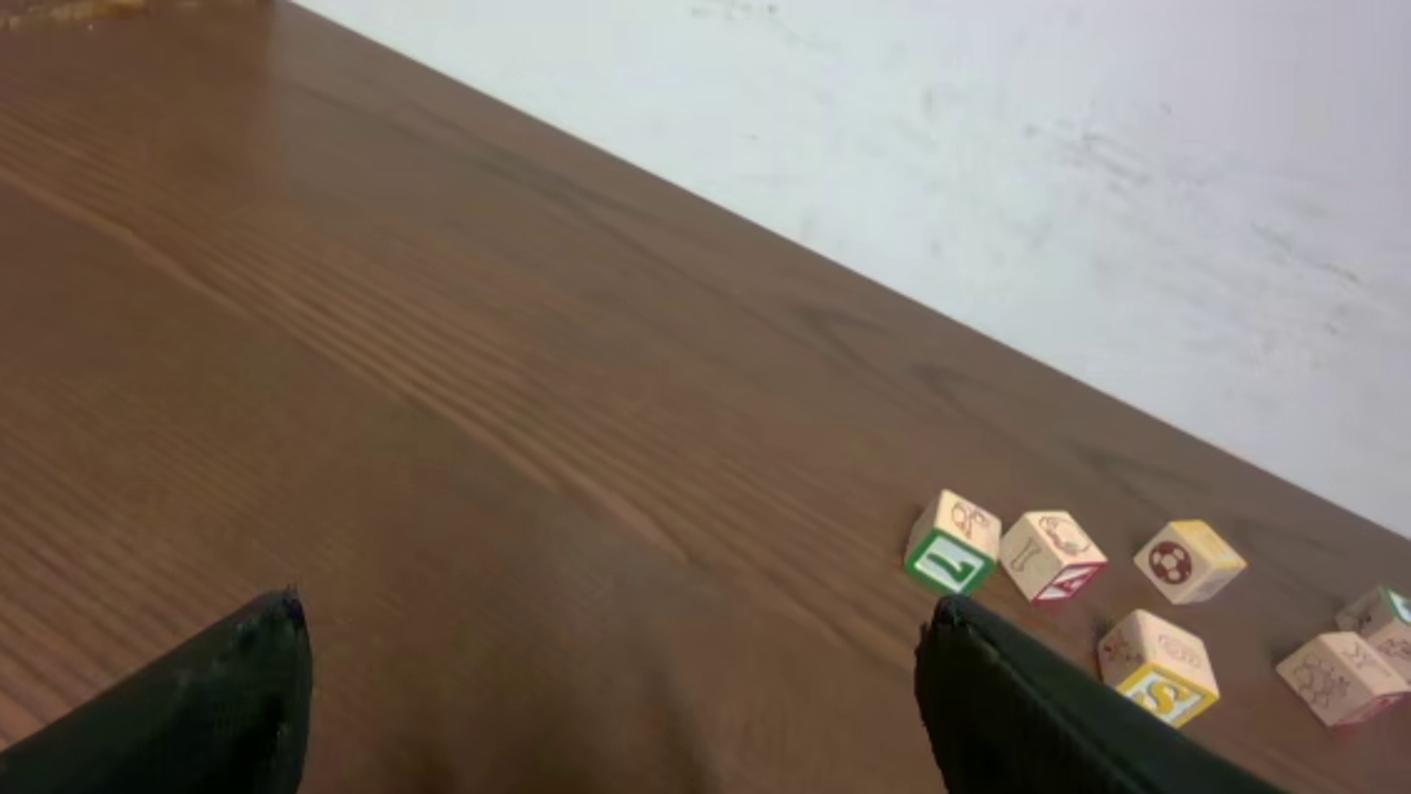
[request] the pale block at (1052,560) how wide
I need it in cm. Digits only.
[reply] 3.9
[request] Please work out how wide the cream cube at (1187,560) is. I need it in cm. Digits only.
[reply] 3.9
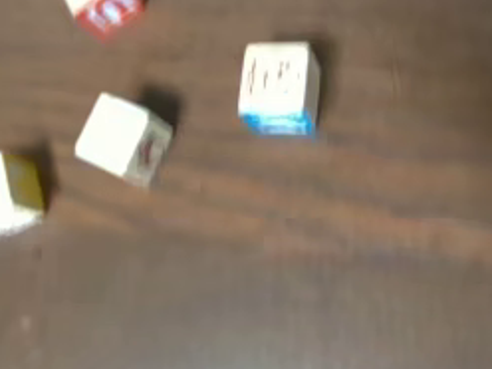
[request] the lettered block at (278,96) how wide
I need it in cm. Digits only.
[reply] 3.4
